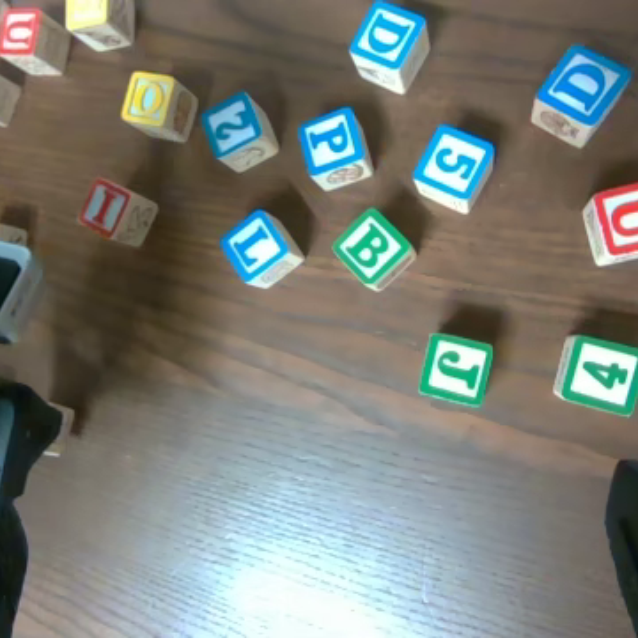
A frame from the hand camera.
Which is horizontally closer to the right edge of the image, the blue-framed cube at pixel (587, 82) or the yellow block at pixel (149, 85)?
the blue-framed cube

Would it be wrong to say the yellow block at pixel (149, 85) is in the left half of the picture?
no

